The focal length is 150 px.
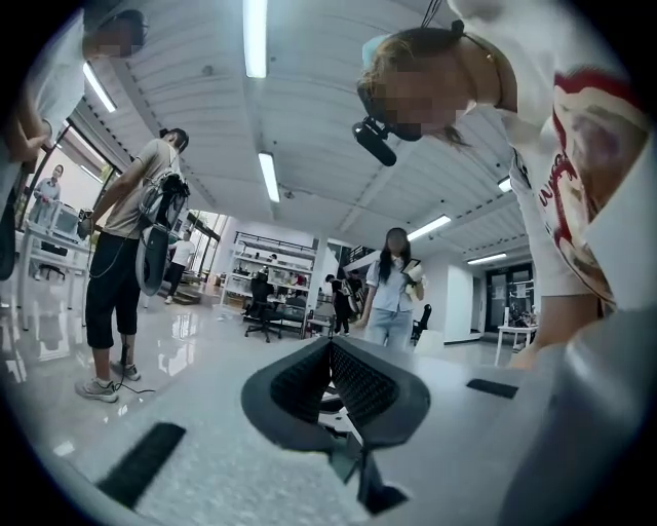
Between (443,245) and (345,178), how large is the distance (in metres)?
3.476

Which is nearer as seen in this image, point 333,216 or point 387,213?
point 387,213

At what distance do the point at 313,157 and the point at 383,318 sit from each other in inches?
95.80

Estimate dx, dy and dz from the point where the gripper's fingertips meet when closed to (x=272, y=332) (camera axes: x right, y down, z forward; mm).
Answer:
(-1152, 1363, 2740)

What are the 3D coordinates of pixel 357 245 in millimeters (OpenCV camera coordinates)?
(852, -512, 4621)

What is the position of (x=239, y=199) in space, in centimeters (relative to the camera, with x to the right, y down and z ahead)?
(-239.3, -165.7, 363.1)

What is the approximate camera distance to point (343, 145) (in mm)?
1878

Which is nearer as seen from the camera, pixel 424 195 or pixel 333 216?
pixel 424 195

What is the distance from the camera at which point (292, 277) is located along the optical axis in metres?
4.029

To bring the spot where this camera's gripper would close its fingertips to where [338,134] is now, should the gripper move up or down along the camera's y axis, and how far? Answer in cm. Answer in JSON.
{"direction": "up", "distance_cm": 174.7}

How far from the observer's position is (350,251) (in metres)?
5.569

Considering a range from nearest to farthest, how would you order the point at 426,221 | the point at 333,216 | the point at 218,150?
the point at 218,150 → the point at 426,221 → the point at 333,216

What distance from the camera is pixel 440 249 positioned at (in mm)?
4172

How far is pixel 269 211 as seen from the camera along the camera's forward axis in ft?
12.541

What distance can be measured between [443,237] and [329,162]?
3.430m

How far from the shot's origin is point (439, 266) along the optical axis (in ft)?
13.930

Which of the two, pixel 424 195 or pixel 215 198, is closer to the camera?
pixel 424 195

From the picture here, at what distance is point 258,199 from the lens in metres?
3.581

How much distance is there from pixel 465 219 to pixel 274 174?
376.6 cm

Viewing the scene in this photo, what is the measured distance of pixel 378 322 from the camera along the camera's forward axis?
1.215m

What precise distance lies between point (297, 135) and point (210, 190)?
3044 mm

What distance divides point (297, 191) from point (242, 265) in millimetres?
2385

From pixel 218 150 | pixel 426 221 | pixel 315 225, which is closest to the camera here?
pixel 218 150

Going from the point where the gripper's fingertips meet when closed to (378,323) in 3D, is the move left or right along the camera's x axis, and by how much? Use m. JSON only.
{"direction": "right", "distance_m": 0.398}

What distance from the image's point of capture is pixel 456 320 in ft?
12.536

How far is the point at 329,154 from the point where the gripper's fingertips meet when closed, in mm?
2589

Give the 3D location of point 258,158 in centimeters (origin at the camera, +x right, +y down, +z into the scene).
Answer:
(-112.3, -162.7, 204.8)
